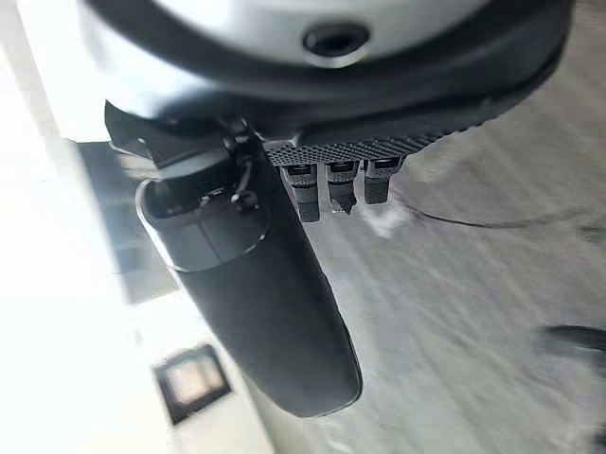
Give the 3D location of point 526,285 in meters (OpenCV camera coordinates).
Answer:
(0.467, 0.102, 0.599)

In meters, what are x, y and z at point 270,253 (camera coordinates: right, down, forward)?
(-0.008, 0.004, 0.071)

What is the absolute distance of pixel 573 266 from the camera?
20.85 inches

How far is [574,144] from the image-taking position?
0.48 metres

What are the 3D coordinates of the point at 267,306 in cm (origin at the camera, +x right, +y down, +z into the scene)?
(-0.9, 1.9, 7.7)

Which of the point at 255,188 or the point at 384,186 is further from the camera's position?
the point at 384,186

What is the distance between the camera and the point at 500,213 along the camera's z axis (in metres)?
0.60

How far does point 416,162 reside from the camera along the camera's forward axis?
0.71m

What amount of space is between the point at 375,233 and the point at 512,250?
0.36 m

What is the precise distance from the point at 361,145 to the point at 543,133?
23.96 inches

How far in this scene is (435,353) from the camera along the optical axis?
0.84m

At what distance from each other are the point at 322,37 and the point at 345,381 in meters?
0.10

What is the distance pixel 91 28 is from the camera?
3.4 centimetres

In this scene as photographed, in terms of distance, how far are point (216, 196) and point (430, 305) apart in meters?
0.85

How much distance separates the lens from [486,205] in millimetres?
616

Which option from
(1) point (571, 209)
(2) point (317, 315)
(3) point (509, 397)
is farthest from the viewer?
(3) point (509, 397)

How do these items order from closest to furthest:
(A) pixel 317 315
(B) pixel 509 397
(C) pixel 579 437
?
(A) pixel 317 315 → (C) pixel 579 437 → (B) pixel 509 397

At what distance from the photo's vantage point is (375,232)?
2.899 ft

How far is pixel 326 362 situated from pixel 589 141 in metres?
0.62

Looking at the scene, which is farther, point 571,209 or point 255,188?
point 571,209

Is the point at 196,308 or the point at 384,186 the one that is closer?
the point at 196,308

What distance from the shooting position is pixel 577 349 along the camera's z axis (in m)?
0.56
